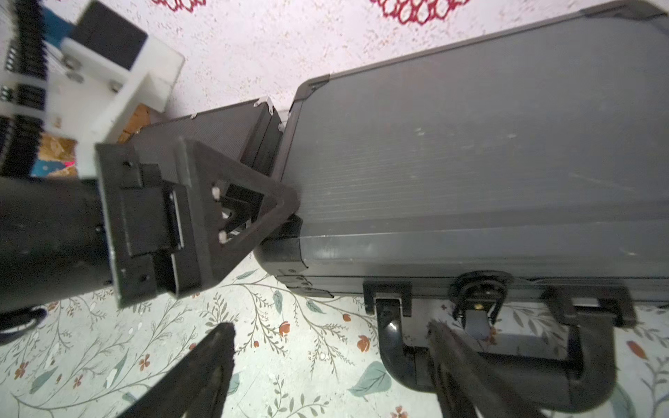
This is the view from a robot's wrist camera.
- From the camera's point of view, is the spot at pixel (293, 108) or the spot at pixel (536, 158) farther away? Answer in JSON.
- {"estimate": "spot at pixel (293, 108)"}
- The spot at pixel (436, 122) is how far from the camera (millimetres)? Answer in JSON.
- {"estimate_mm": 181}
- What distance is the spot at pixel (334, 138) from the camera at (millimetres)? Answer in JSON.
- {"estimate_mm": 205}
